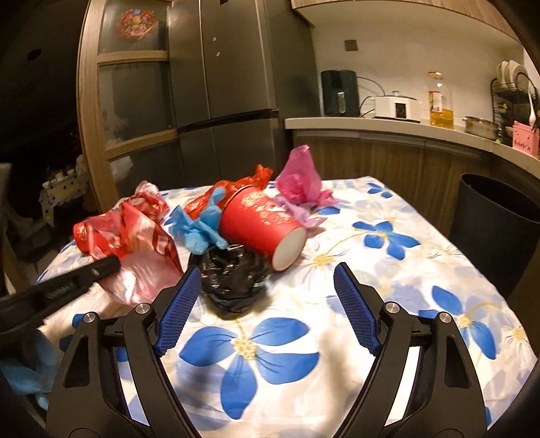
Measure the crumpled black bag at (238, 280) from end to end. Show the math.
Real size ≈ 5.4 cm
Edge pixels: (220, 249), (251, 304)
Size in the image = √((251 − 220)² + (304 − 249)²) = 63 px
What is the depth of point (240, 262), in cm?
16.9
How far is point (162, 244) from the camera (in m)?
0.171
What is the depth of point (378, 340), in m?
0.058
